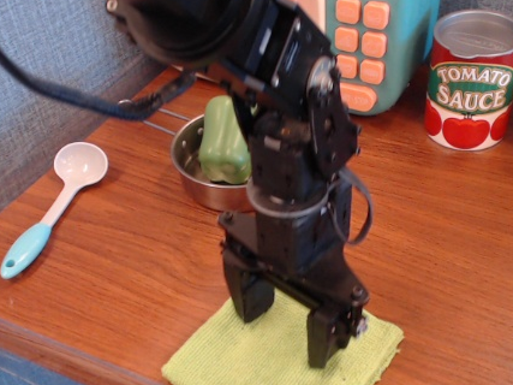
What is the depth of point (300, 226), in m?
0.357
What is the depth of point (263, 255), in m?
0.386
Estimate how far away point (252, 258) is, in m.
0.412
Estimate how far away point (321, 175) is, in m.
0.342
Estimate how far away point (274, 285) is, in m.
0.408
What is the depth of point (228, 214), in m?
0.412
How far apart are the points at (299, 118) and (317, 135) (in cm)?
2.7
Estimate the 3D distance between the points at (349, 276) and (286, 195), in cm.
5.8
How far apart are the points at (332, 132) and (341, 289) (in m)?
0.081
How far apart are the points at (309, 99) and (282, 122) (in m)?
0.036
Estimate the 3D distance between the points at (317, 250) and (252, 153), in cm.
6.8
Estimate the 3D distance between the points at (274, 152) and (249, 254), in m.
0.096
